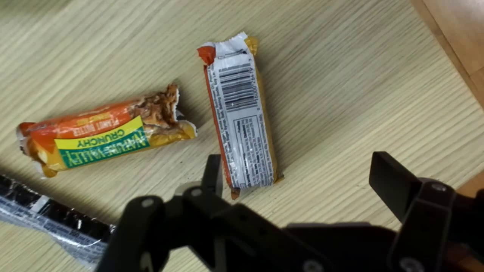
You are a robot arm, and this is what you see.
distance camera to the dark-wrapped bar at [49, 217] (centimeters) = 21.8
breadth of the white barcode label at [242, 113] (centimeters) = 3.4
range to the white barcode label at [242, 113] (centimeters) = 20.3
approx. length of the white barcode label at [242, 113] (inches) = 4.0
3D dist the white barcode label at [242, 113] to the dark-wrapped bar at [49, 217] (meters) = 0.173
